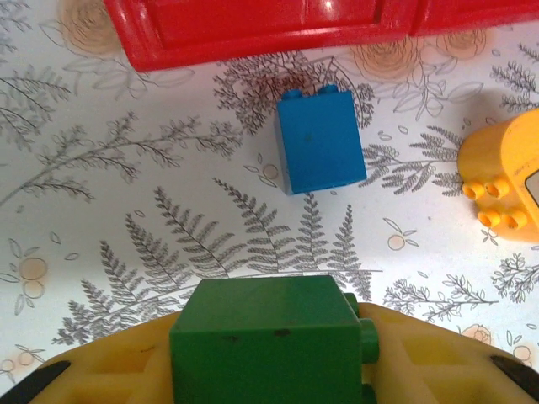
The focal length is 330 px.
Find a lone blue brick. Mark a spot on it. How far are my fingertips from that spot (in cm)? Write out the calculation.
Where the fingertips would meet: at (278, 322), depth ≈ 9.4 cm
Lone blue brick: at (320, 143), depth ≈ 13.5 cm
Ahead = object depth - fingertip depth = 13.5 - 9.4 = 4.1 cm
Right of the fingertips ≈ 1.8 cm
Down from the fingertips ≈ -5.9 cm
Total distance = √(ahead² + right² + down²) = √(4.1² + 1.8² + (-5.9)²) = 7.4 cm
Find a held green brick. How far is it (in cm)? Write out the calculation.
Pixel: (269, 337)
Opposite edges: (170, 339), (376, 339)
Apparent span = 376 - 170 = 206 px
Real span ≈ 4.3 cm
Distance from the camera = focal length × real span / apparent span = 330 × 4.3 / 206 = 6.9 cm
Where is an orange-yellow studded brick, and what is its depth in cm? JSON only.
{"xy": [505, 181], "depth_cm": 14.1}
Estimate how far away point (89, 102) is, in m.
0.163
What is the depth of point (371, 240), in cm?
16.7
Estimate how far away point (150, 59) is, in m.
0.133
